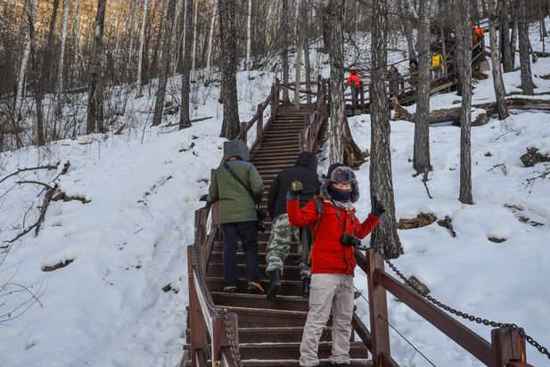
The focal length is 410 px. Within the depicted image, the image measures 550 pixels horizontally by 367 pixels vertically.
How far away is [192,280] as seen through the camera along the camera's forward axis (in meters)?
3.98

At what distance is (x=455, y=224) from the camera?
8.59 meters

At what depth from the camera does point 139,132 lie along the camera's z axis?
1449 cm

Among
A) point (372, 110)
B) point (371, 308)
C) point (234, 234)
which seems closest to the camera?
point (371, 308)

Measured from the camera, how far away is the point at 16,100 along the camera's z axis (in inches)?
550

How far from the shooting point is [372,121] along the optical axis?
7.87m

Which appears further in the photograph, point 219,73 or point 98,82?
point 219,73

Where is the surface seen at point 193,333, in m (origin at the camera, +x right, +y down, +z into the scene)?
(-0.75, 1.39, 3.77)

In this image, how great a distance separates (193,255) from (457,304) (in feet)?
14.6

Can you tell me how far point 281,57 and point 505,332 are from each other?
77.9 ft

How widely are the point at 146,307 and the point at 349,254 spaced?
3.96 m

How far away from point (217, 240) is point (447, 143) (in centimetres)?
925

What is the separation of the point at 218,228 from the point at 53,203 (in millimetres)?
4484

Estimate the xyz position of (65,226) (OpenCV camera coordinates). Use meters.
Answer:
(-4.13, 0.85, 7.96)

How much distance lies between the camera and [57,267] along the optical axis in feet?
22.5

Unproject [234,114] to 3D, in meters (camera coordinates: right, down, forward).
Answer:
(-1.20, -2.06, 12.20)

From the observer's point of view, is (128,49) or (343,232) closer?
(343,232)

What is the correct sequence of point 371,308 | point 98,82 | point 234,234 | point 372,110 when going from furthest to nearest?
point 98,82
point 372,110
point 234,234
point 371,308

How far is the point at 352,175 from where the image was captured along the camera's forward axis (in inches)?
147

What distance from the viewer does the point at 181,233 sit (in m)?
8.29

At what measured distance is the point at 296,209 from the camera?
3653 mm

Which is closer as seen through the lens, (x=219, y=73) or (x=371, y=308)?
(x=371, y=308)

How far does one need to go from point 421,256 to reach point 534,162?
5130 mm
